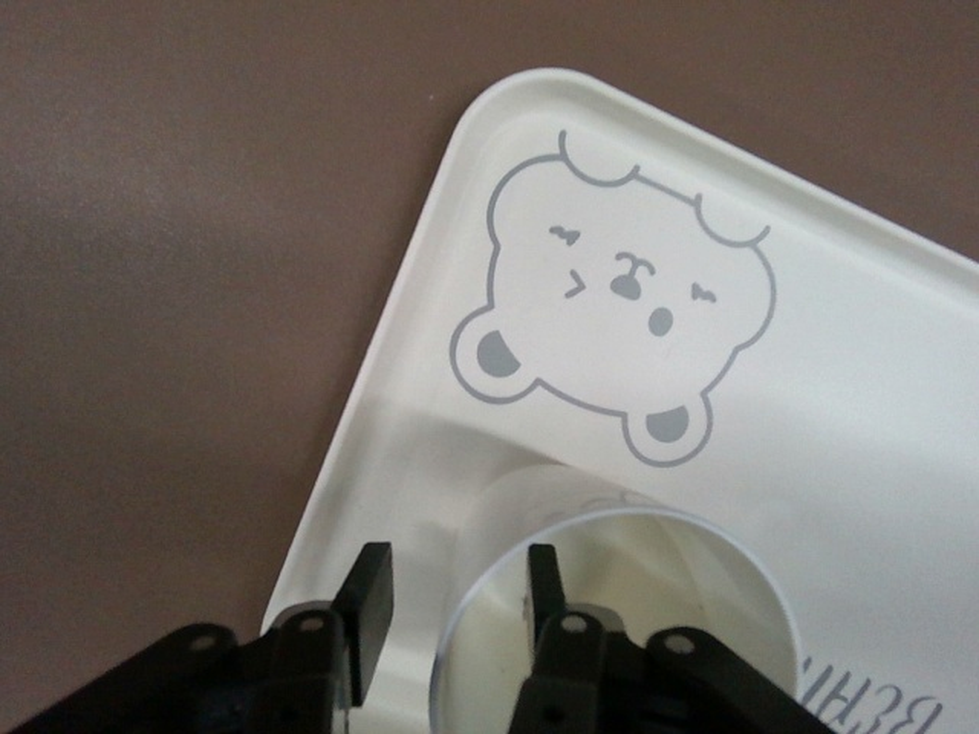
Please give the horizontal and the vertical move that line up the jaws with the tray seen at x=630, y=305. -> right: 0.056 m / up: 0.082 m
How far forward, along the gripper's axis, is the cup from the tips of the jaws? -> 0.025 m
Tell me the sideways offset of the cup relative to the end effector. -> right: 0.060 m
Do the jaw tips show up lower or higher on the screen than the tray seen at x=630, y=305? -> lower
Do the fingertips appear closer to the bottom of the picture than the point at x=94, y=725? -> no
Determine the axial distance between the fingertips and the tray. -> 0.041 m
